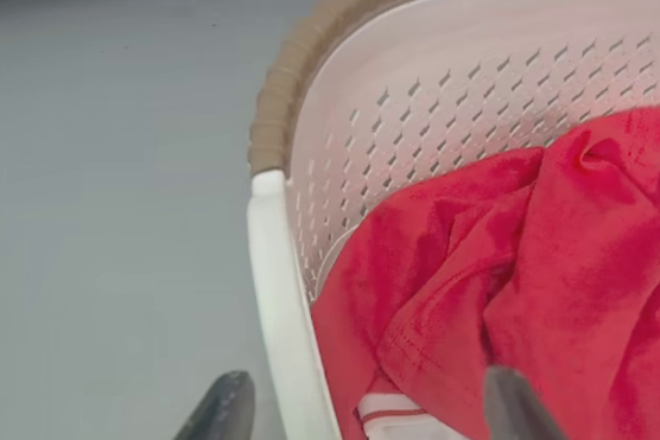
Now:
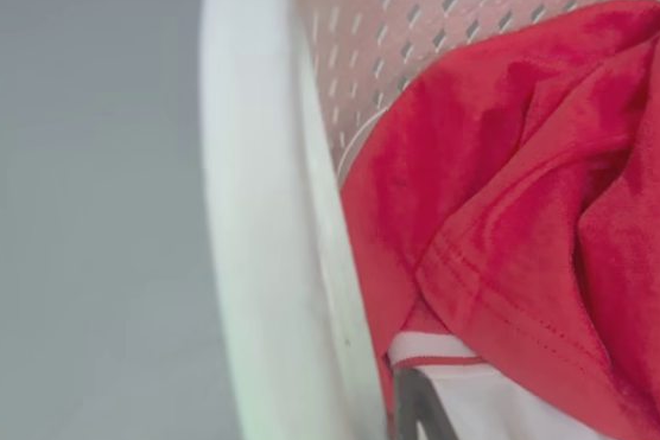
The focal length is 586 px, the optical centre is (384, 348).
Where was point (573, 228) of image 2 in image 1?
[481, 317]
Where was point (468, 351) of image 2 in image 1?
[414, 405]
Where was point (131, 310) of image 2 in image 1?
[168, 384]
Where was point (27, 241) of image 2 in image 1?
[92, 336]
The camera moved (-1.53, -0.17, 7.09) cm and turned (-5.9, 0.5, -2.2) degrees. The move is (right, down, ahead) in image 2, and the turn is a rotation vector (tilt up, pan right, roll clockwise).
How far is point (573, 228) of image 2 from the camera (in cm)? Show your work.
In image 1: (481, 317)
Lens distortion: small
Corrected for the turn = (481, 317) rotated by (5.9, -0.5, 2.2) degrees = (479, 260)
Parallax in x = 479 - 573 = -94 px
Pixels from centre = 479 - 384 = 95 px
Depth = (focal length * move right - pixels from centre * move ahead) / parallax = (586 * (-1.53) - 95 * 7.09) / (-94) = (-896.58 - 673.55) / (-94) = -1570.13 / (-94) = 16.7 cm
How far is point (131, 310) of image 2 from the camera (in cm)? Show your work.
In image 1: (168, 384)
Lens distortion: small
Corrected for the turn = (168, 384) rotated by (5.9, -0.5, 2.2) degrees = (162, 315)
Parallax in x = 162 - 131 = 31 px
Pixels from centre = 162 - 384 = -222 px
Depth = (focal length * move right - pixels from centre * move ahead) / parallax = (586 * (-1.53) - (-222) * 7.09) / 31 = (-896.58 - (-1573.98)) / 31 = 677.4 / 31 = 21.9 cm
